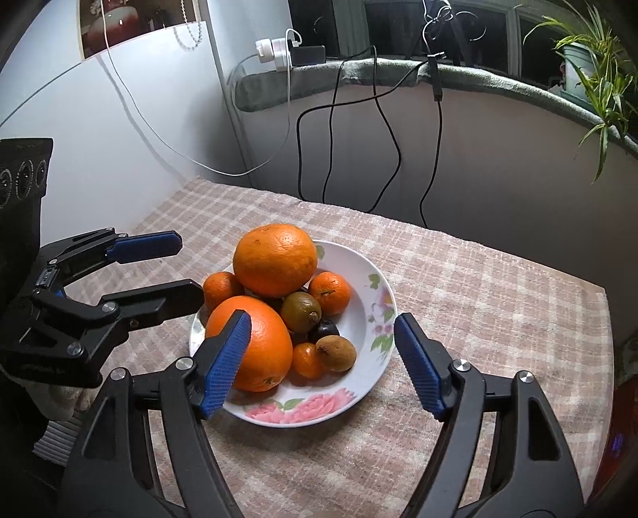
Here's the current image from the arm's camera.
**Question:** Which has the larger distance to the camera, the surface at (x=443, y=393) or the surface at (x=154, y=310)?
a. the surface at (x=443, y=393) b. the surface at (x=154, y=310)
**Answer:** b.

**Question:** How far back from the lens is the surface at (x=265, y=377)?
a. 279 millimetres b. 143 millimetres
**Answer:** b.

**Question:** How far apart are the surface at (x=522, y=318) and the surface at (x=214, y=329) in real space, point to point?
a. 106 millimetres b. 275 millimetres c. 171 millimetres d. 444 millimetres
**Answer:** b.

